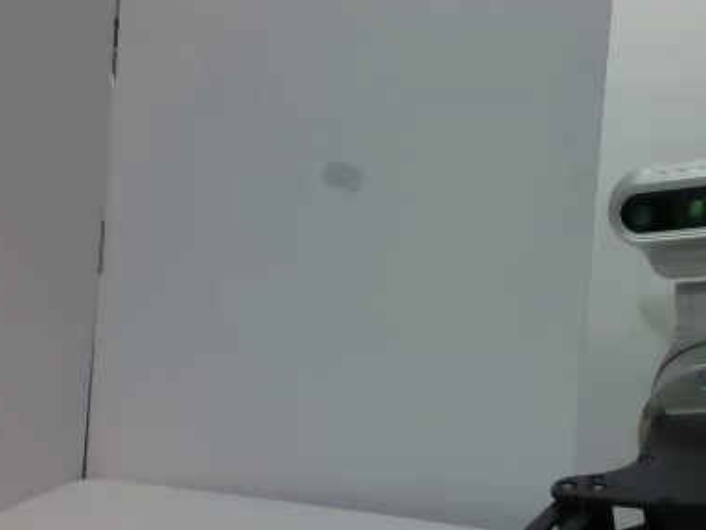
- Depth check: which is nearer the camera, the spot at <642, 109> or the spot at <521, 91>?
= spot at <521, 91>
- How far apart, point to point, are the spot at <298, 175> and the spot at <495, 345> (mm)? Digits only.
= 212
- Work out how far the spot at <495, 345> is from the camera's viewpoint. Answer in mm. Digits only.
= 896
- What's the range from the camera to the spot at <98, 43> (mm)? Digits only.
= 910
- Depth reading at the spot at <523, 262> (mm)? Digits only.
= 887
